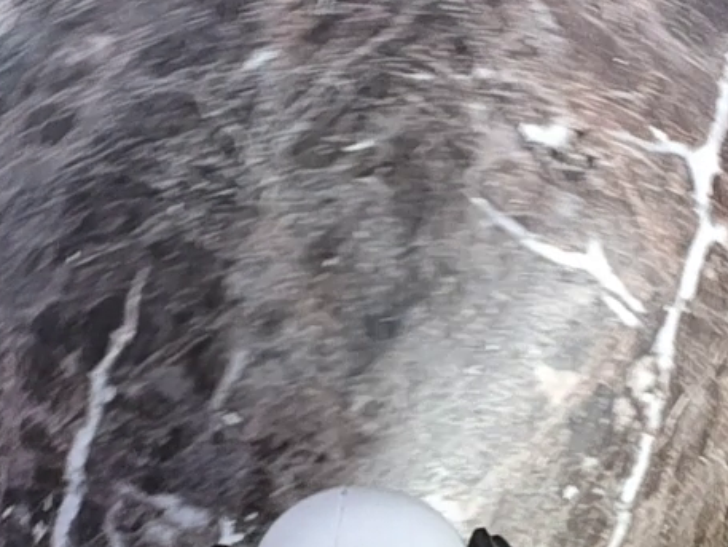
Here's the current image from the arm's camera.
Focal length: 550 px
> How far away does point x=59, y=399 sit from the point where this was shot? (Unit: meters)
around 0.134 meters
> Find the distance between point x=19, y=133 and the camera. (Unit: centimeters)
around 13.9 centimeters
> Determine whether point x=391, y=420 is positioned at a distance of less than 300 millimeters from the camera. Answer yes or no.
yes
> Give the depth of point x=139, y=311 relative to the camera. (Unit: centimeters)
around 14.1 centimeters
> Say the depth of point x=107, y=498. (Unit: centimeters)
around 13.4 centimeters
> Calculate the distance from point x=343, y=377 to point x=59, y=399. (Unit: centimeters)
around 8.1 centimeters
